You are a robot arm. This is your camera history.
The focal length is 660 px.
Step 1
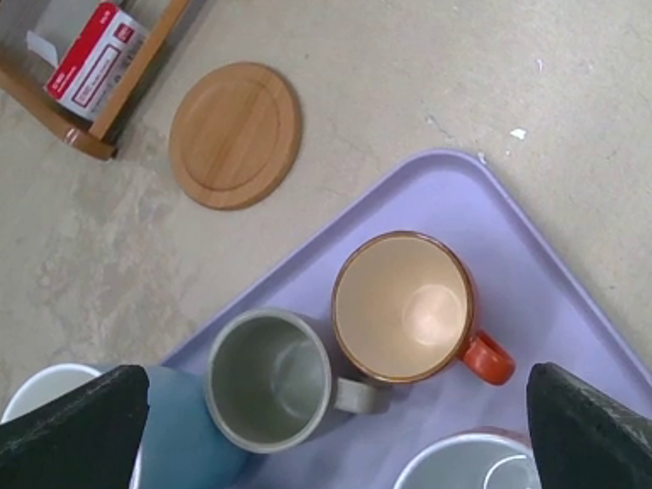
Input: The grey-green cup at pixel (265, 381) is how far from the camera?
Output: In camera coordinates, the grey-green cup at pixel (265, 381) has a depth of 0.346 metres.
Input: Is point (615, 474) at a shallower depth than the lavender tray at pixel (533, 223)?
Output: yep
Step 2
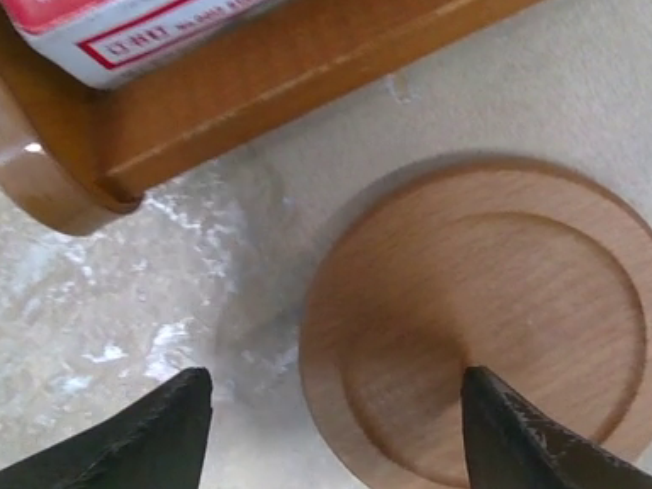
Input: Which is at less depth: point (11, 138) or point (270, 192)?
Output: Of point (11, 138) and point (270, 192), nearest the camera position is point (11, 138).
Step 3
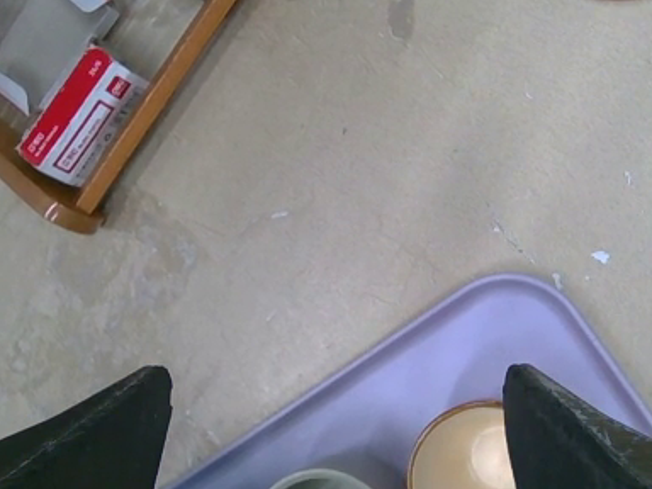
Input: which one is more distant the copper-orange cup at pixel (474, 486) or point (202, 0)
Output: As for the copper-orange cup at pixel (474, 486) and point (202, 0), the farther away is point (202, 0).
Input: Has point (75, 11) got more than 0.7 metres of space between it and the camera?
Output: nope
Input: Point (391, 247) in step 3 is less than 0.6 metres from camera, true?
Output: yep
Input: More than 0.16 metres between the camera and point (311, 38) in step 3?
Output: yep
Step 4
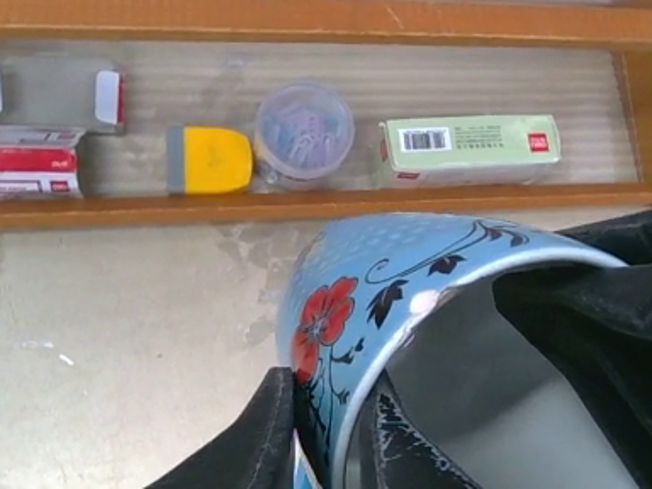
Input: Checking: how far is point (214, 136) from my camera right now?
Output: Point (214, 136) appears at a camera distance of 0.426 metres.
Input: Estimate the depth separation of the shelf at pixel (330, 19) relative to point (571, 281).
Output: The depth of the shelf at pixel (330, 19) minus the depth of point (571, 281) comes out to 0.178 metres.
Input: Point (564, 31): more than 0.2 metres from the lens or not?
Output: yep
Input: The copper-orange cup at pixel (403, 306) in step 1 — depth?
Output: Relative to the camera, the copper-orange cup at pixel (403, 306) in step 1 sits at a depth of 0.315 metres.
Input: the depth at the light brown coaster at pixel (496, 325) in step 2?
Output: The camera is separated from the light brown coaster at pixel (496, 325) in step 2 by 0.149 metres.
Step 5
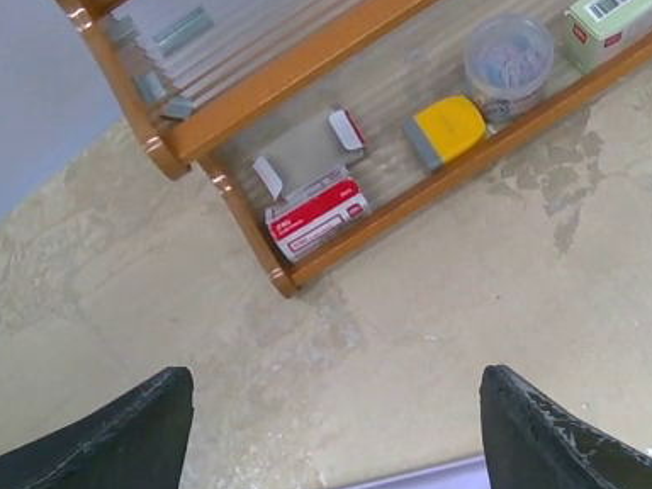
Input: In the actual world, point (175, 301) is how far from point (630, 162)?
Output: The segment joining point (175, 301) and point (630, 162) has a length of 0.350 metres.
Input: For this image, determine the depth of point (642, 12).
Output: Point (642, 12) is at a depth of 0.424 metres.
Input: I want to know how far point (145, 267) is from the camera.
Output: The depth of point (145, 267) is 0.533 metres.
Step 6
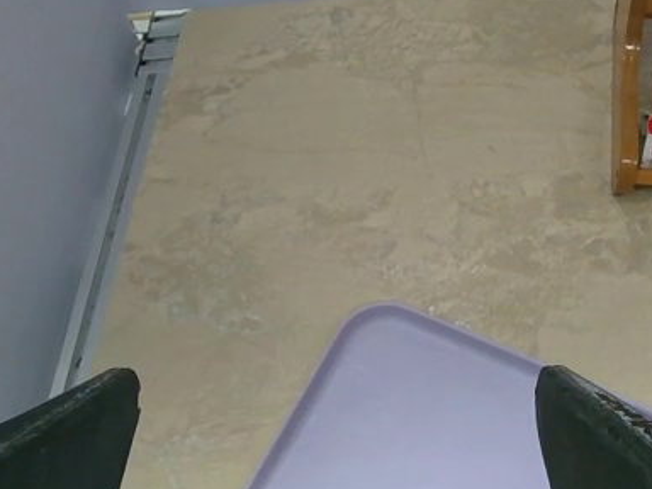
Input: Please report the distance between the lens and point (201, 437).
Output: Along the camera's viewing axis, point (201, 437) is 0.424 metres out.
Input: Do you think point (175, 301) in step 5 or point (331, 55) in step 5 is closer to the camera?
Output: Looking at point (175, 301) in step 5 and point (331, 55) in step 5, the camera sits closer to point (331, 55) in step 5.
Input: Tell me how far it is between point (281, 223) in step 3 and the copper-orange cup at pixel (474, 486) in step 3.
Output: Between point (281, 223) in step 3 and the copper-orange cup at pixel (474, 486) in step 3, the distance is 0.158 metres.
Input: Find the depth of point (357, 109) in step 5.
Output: From where the picture was taken, point (357, 109) in step 5 is about 0.523 metres away.
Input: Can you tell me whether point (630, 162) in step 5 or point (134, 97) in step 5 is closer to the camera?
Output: Of point (630, 162) in step 5 and point (134, 97) in step 5, nearest the camera position is point (134, 97) in step 5.
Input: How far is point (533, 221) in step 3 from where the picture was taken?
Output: Measured from the camera, point (533, 221) in step 3 is 0.299 metres away.
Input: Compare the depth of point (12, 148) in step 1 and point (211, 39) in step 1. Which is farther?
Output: Ranking point (12, 148) in step 1 and point (211, 39) in step 1 by depth, the farther comes out as point (12, 148) in step 1.
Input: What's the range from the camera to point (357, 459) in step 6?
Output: The z-distance from the camera to point (357, 459) in step 6 is 0.392 metres.
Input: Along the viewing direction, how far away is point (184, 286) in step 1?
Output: The distance between the camera and point (184, 286) in step 1 comes out to 0.404 metres.
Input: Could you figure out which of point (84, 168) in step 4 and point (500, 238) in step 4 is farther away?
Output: Between point (84, 168) in step 4 and point (500, 238) in step 4, the object deeper in the scene is point (84, 168) in step 4.
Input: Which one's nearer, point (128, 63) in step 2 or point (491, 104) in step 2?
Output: Weighing point (128, 63) in step 2 against point (491, 104) in step 2 for camera distance, the nearer is point (128, 63) in step 2.
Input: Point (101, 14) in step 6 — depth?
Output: The depth of point (101, 14) in step 6 is 0.627 metres.
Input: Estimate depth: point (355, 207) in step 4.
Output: The distance between the lens and point (355, 207) in step 4 is 0.427 metres.
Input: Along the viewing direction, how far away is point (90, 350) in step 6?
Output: The z-distance from the camera to point (90, 350) in step 6 is 0.488 metres.
